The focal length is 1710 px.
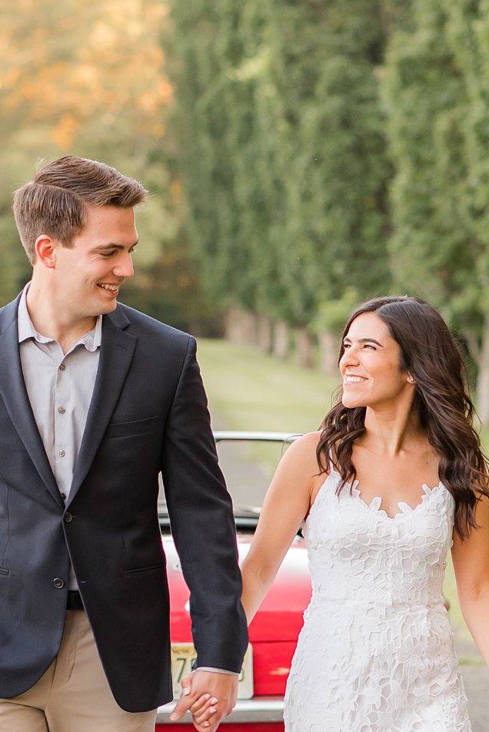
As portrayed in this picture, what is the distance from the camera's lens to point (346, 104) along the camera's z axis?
37268mm

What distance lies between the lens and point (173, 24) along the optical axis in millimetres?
67061

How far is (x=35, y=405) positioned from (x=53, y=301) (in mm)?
242

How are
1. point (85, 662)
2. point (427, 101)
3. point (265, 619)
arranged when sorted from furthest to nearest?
point (427, 101) → point (265, 619) → point (85, 662)

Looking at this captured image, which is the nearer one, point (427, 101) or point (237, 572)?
point (237, 572)

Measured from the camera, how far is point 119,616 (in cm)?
380

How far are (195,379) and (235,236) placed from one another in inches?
2177

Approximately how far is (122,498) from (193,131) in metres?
60.1

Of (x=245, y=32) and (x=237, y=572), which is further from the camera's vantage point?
(x=245, y=32)

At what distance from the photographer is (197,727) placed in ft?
12.2

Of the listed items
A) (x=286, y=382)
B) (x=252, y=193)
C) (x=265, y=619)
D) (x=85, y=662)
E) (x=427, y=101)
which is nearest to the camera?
(x=85, y=662)

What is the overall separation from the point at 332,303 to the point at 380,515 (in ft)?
113

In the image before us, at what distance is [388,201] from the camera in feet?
123

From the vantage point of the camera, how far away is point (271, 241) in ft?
168

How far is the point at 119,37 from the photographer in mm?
75320

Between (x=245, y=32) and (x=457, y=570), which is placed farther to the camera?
(x=245, y=32)

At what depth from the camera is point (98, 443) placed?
380 centimetres

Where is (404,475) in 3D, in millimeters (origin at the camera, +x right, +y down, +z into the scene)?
(382, 262, 4139)

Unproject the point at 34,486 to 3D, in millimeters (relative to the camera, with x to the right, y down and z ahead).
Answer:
(-469, 269, 3803)

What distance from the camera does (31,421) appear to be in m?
3.80

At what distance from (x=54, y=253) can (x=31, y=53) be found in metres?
76.1

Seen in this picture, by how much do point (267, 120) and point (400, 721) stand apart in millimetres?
43197

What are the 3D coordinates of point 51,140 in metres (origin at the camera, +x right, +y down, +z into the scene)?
(-8.35, -9.72, 73.70)
